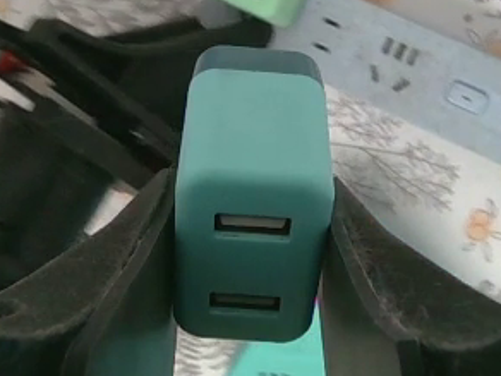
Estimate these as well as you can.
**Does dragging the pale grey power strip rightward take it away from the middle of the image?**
Yes.

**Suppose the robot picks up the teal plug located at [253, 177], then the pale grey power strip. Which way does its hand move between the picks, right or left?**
Right.

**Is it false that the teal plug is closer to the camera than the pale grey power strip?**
No.

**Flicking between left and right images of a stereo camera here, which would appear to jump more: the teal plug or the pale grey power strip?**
The teal plug.

